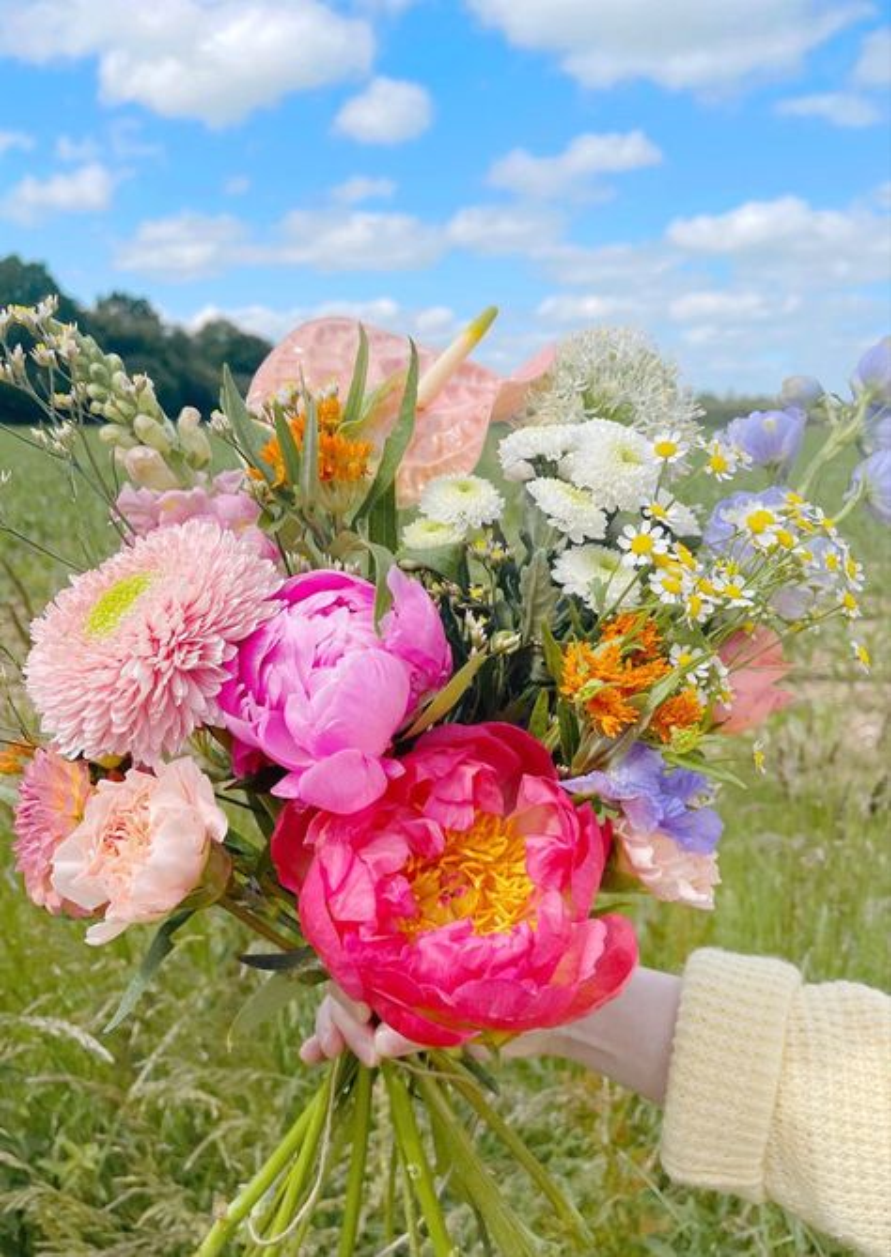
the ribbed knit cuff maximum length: 4.3 inches.
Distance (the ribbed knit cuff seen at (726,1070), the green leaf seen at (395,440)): 14.5 inches.
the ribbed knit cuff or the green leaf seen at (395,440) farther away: The ribbed knit cuff.
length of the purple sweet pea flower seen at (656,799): 2.2 inches.
